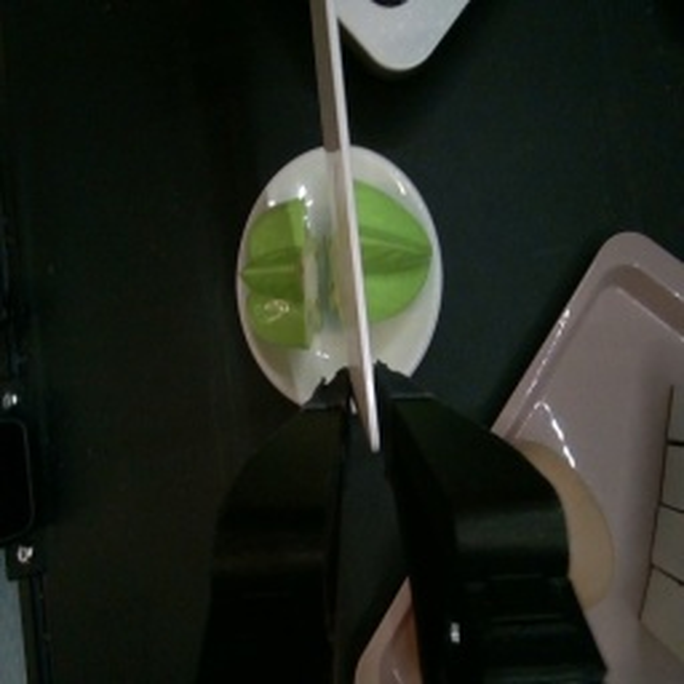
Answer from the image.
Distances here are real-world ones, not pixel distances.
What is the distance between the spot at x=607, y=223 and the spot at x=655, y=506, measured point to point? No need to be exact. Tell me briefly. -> About 12 centimetres.
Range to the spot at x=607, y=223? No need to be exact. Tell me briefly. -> 24 centimetres, roughly.
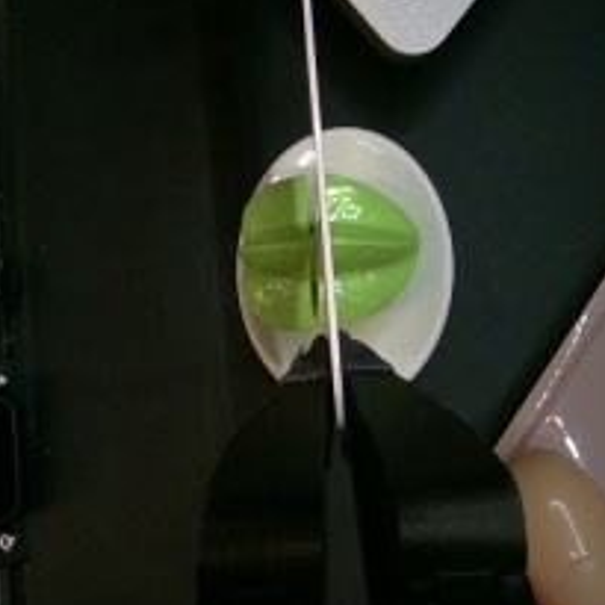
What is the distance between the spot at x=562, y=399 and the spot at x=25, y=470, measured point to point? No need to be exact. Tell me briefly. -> About 27 centimetres.
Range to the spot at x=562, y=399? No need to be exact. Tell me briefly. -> 23 centimetres, roughly.
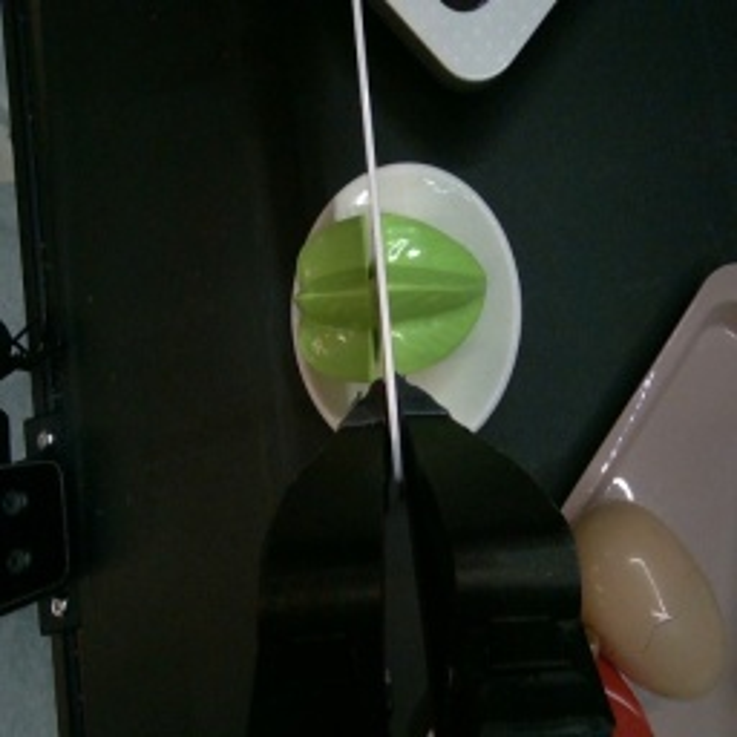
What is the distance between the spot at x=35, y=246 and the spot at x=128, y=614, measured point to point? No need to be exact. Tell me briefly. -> About 15 centimetres.
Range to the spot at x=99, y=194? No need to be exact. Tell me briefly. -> 24 centimetres, roughly.
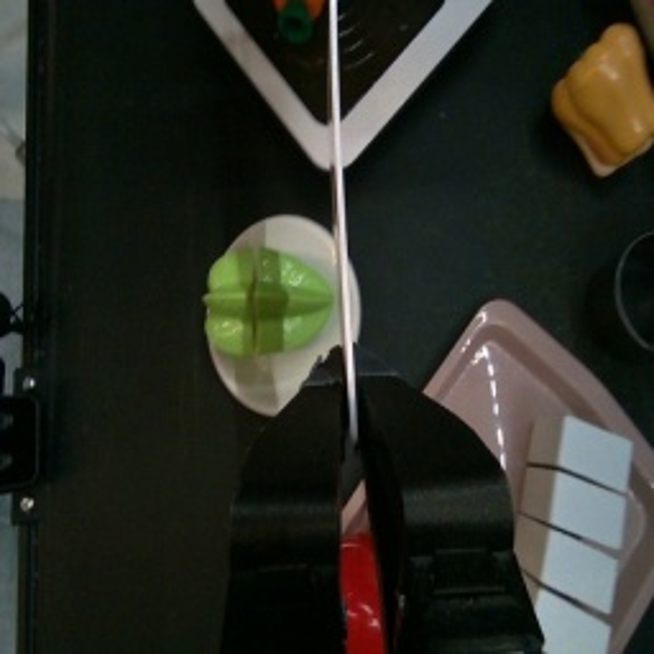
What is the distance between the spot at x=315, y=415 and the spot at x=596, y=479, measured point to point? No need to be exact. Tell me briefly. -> About 21 centimetres.
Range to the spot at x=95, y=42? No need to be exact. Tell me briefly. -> 34 centimetres, roughly.
